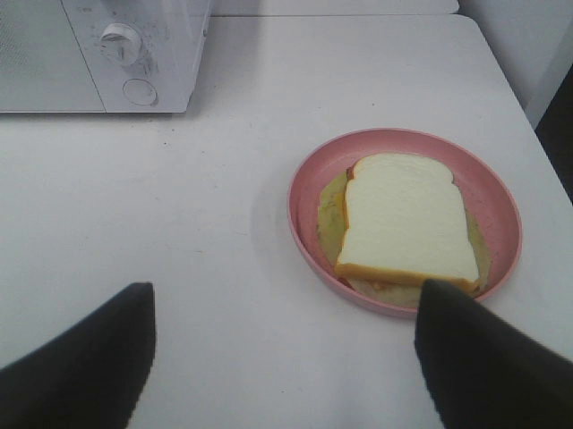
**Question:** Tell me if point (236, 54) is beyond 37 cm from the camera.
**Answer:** Yes

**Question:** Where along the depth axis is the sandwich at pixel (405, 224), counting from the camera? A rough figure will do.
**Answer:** Seen from the camera, the sandwich at pixel (405, 224) lies at a depth of 37 cm.

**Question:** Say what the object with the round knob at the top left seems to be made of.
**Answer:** It seems to be made of grey metal.

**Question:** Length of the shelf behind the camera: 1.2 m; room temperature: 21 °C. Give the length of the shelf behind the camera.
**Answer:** 1.2 m

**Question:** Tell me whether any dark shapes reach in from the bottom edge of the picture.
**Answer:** Yes, two do.

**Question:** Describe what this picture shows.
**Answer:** A sandwich sits on a round pink plate on a pale, smooth surface.

